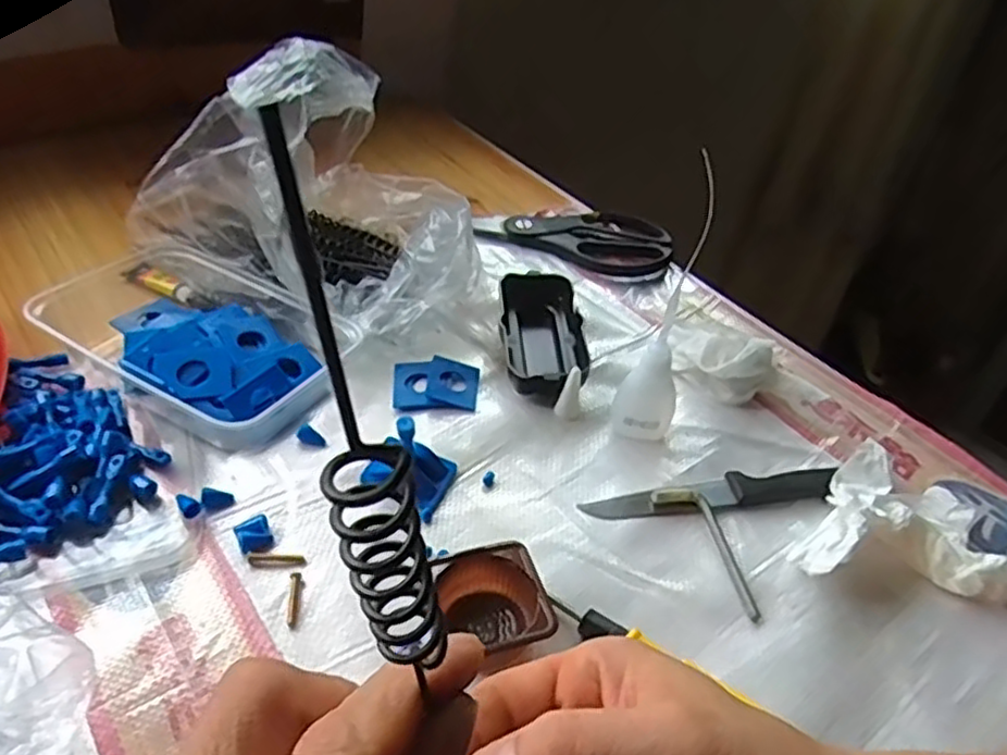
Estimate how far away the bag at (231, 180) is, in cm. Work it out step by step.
Opposite edges: (209, 100), (452, 311)
Real span ≈ 21.4 cm
Apparent span = √((452 - 209)² + (311 - 100)²) = 322 px
Focal length ≈ 750 px
Depth = focal length · real span / apparent span = 750 · 21.4 / 322 = 49.8 cm
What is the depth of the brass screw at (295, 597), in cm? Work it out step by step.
Opposite edges: (297, 572), (292, 629)
Real span ≈ 2.7 cm
Apparent span = √((297 - 292)² + (629 - 572)²) = 57 px
Depth = focal length · real span / apparent span = 750 · 2.7 / 57 = 35.5 cm
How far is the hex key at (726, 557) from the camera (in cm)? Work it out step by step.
Opposite edges: (653, 490), (761, 617)
Real span ≈ 8.6 cm
Apparent span = √((761 - 653)² + (617 - 490)²) = 167 px
Depth = focal length · real span / apparent span = 750 · 8.6 / 167 = 38.6 cm
